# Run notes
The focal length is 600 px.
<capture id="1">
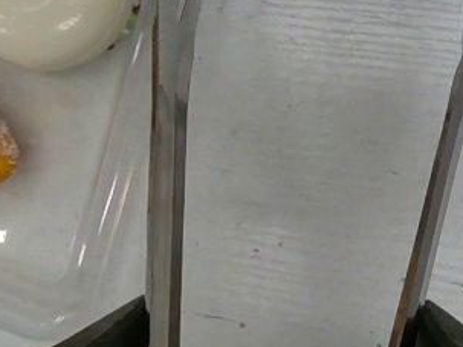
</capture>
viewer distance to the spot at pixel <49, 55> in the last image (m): 0.23
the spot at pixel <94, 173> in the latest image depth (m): 0.27
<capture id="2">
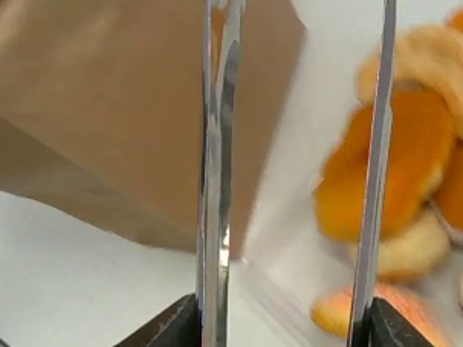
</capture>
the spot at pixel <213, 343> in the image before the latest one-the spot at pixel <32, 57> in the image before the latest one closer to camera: spot at pixel <32, 57> in the image before the latest one
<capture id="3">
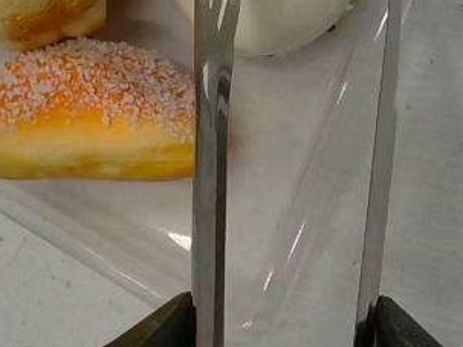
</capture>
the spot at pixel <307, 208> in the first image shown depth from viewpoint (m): 0.25
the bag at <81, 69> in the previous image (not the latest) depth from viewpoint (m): 0.37
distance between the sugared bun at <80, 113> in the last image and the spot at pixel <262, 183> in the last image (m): 0.07
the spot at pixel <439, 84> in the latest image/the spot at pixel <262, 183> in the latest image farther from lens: spot at pixel <262, 183> in the latest image
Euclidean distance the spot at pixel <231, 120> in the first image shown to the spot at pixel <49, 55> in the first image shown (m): 0.07
